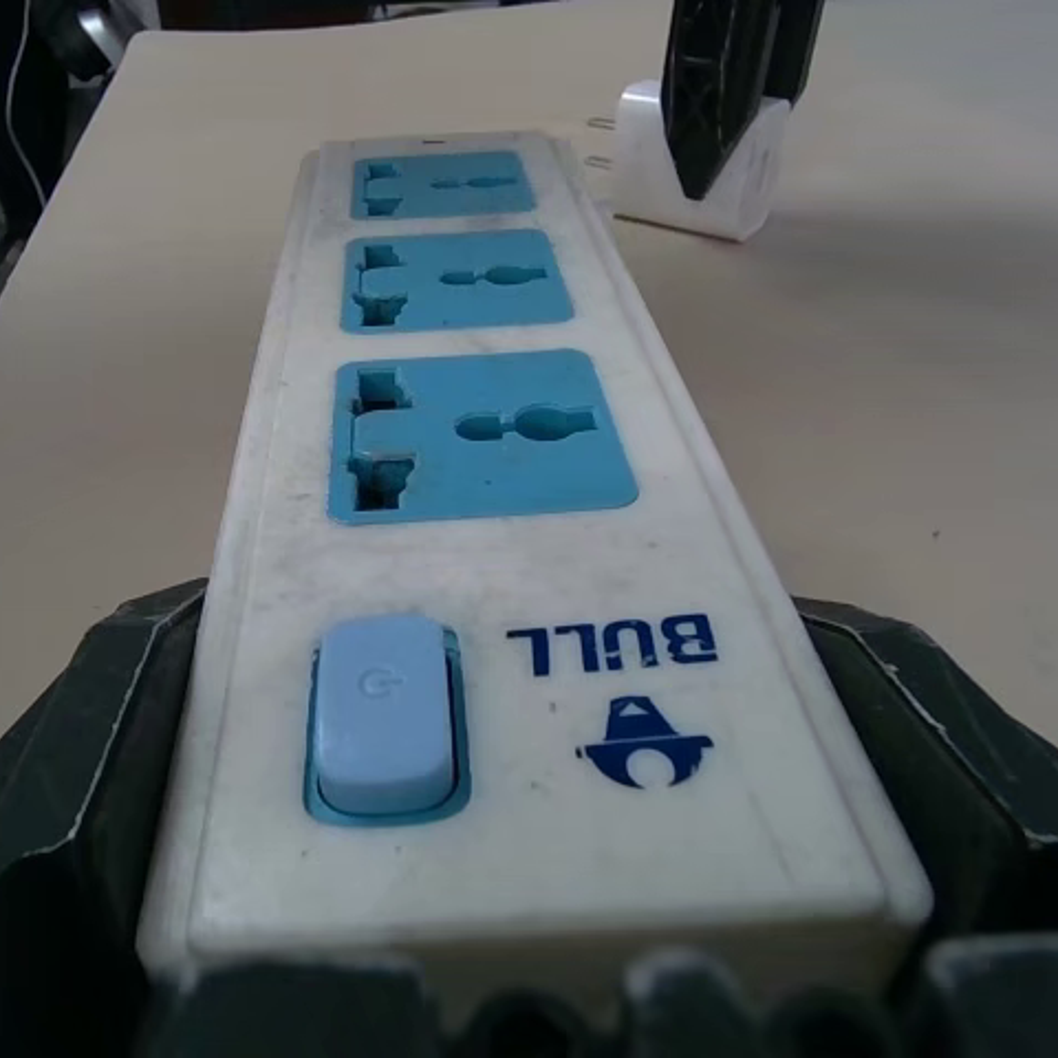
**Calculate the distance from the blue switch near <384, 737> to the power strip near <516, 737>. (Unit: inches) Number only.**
0.4

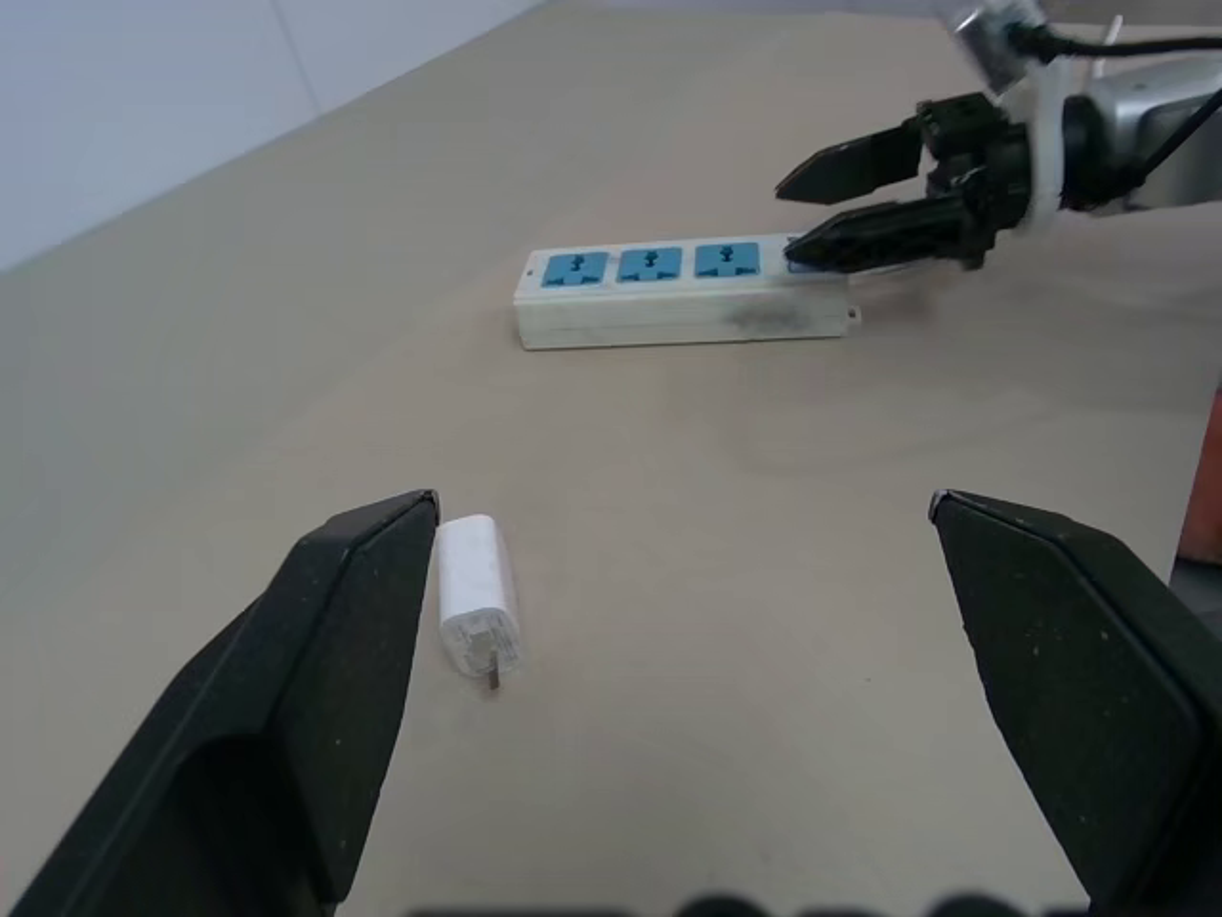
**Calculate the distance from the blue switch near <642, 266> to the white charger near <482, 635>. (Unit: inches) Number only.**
8.9

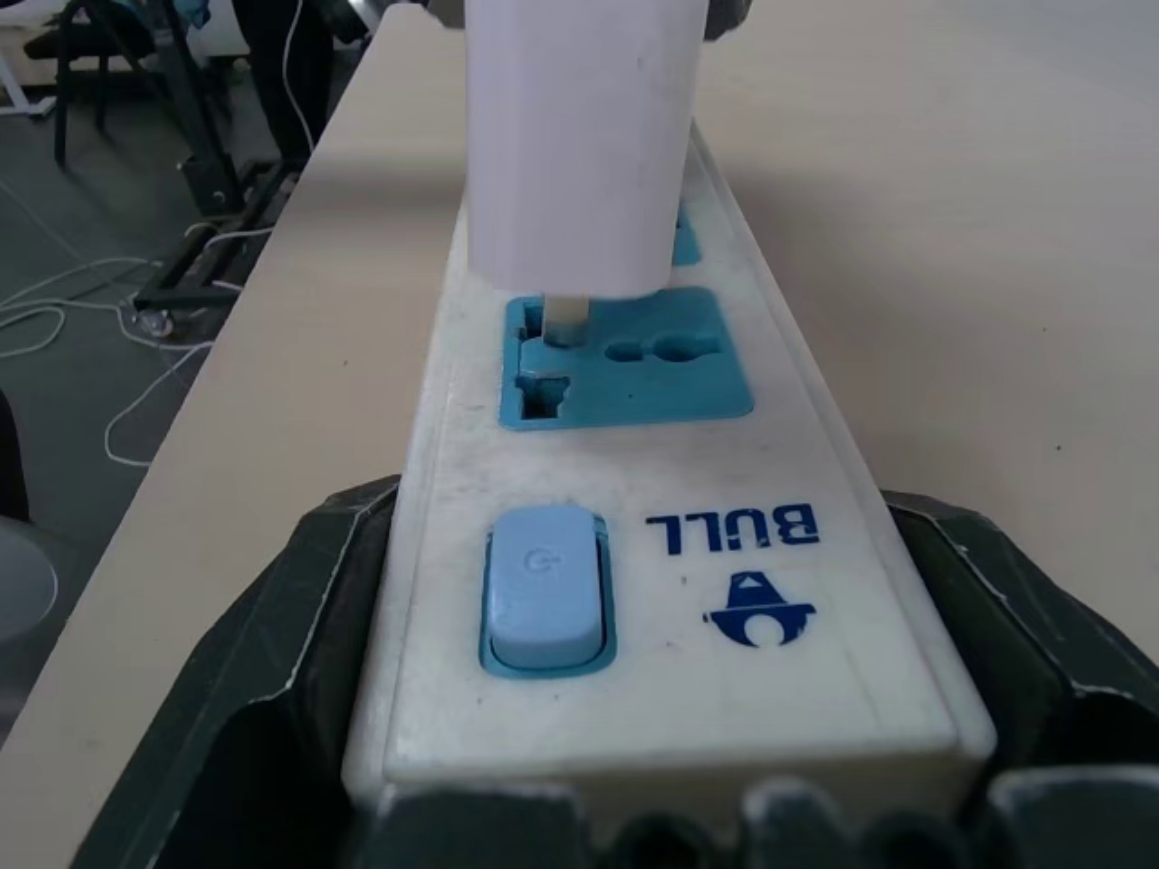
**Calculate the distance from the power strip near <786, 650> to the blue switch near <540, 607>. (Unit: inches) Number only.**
0.9

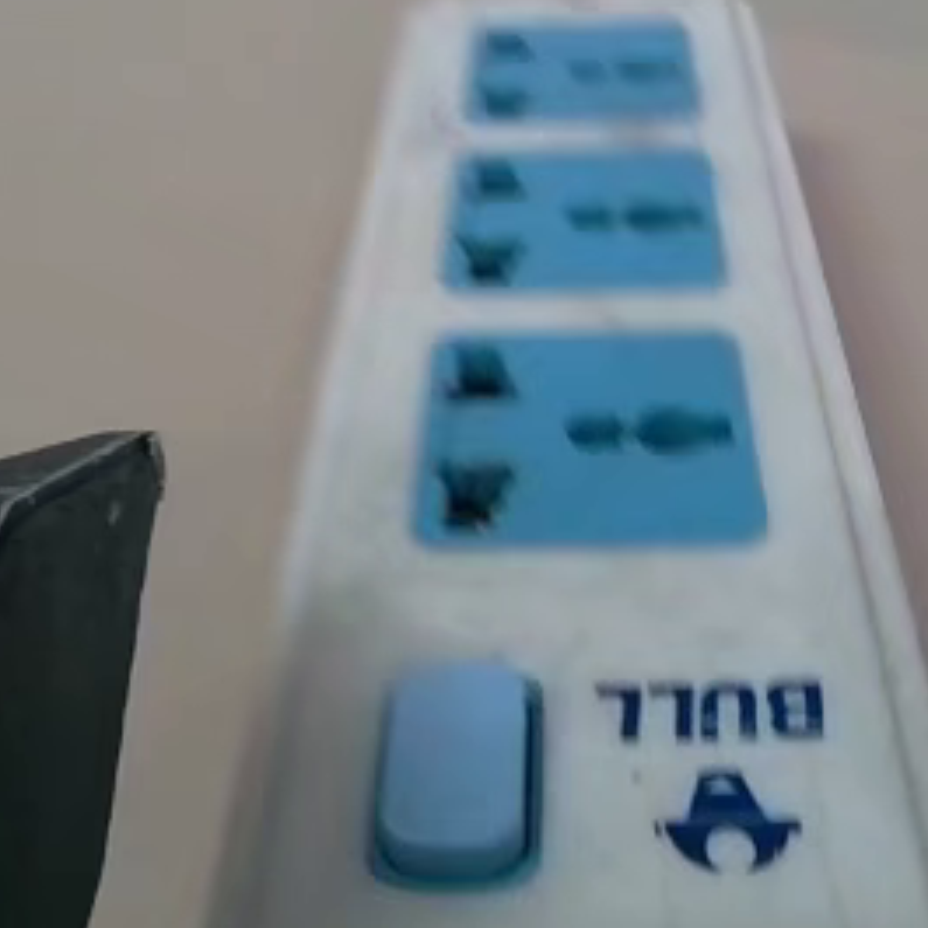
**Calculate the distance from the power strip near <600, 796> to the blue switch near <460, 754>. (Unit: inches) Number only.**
0.5

